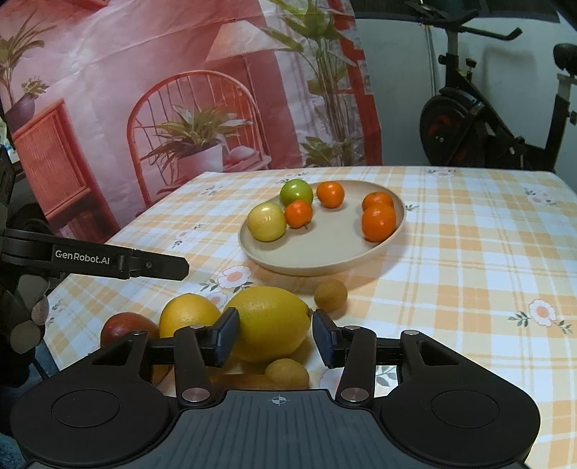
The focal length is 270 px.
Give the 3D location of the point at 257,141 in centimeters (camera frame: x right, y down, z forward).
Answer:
(-9.7, -29.8, 82.4)

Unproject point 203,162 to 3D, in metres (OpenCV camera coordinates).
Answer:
(-0.251, -0.219, 0.762)

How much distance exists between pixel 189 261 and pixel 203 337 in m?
0.266

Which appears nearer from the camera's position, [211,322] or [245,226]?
[211,322]

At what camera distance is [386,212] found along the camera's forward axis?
264 millimetres

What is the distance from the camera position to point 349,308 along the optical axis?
0.702 feet

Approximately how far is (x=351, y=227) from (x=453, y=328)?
172 mm

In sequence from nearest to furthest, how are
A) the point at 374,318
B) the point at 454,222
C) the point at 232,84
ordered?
the point at 374,318
the point at 454,222
the point at 232,84

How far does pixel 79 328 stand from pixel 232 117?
27.31 inches

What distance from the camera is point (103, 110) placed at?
0.559 metres

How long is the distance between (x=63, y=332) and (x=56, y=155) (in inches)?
21.85

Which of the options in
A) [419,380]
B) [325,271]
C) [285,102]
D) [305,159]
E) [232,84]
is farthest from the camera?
[305,159]

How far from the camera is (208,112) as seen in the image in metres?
0.713

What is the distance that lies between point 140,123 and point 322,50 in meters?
0.648

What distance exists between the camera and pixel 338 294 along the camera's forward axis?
0.676 ft

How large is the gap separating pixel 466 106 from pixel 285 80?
2.672ft

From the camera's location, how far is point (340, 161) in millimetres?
987

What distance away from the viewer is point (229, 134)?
2.529 ft

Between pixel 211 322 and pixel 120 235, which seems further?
pixel 120 235

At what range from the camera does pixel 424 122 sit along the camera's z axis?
124.9cm

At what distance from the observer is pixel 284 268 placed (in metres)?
0.242

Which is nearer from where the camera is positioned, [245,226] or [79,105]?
[245,226]

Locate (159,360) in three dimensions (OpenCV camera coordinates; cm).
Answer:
(-4.5, 4.4, 7.9)
